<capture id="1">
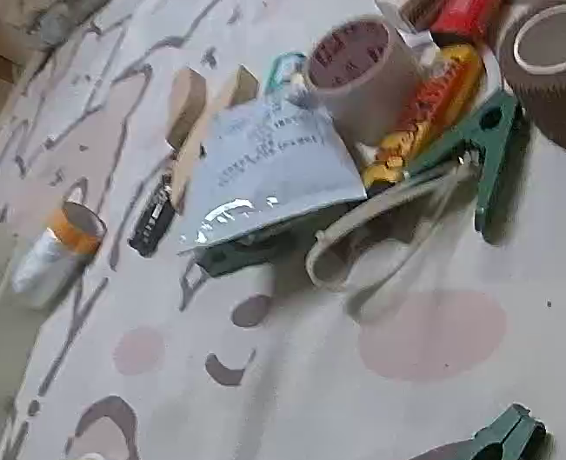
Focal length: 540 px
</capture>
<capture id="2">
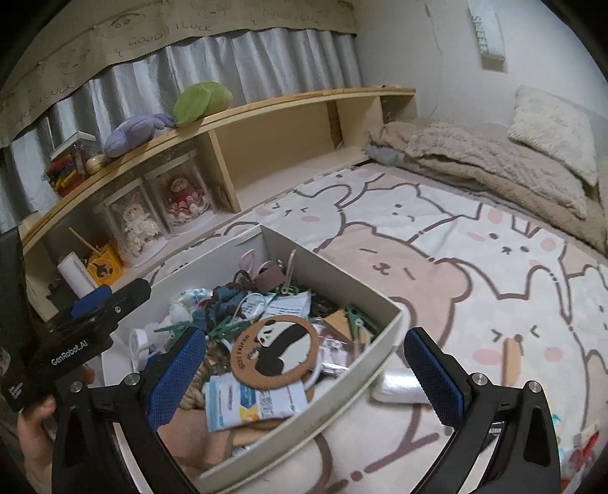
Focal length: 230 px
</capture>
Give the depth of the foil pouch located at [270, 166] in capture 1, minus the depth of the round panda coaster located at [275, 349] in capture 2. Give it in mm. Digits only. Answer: -34
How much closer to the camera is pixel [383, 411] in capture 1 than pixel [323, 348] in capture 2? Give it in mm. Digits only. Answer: 99
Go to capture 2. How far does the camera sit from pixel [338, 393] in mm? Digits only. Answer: 180
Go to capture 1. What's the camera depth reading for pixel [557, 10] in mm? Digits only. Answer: 139
